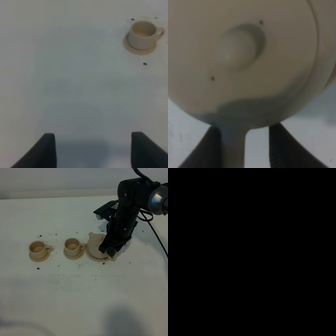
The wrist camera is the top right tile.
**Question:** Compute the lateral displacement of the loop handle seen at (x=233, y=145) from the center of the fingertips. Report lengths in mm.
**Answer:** left 4

